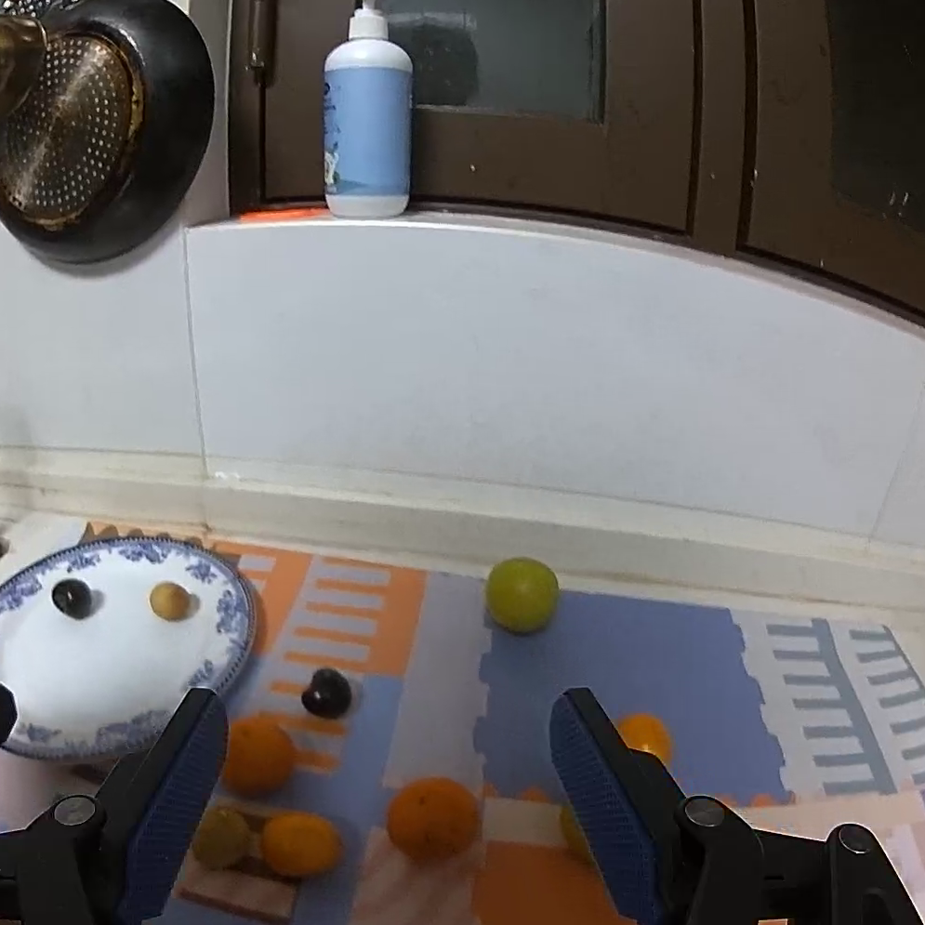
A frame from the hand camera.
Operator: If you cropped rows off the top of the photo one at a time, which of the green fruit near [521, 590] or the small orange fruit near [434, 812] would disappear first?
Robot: the green fruit
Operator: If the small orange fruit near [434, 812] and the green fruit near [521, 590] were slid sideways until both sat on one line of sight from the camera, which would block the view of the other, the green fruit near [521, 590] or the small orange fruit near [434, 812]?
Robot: the small orange fruit
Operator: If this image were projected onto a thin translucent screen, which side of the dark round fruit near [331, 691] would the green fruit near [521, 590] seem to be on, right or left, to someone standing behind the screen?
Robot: left
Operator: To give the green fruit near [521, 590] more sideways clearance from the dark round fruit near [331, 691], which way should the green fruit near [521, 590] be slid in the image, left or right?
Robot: right
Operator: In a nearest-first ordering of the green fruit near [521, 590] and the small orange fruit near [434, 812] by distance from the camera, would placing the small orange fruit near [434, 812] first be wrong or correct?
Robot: correct
